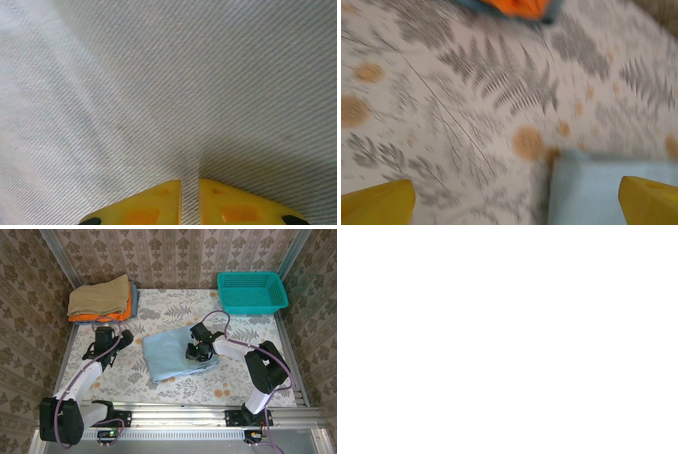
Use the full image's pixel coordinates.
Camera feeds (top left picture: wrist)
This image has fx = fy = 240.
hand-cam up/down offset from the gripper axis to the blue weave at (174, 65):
4.9 centimetres up
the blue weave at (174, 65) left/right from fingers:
0.6 centimetres to the left
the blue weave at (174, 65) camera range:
8.0 centimetres
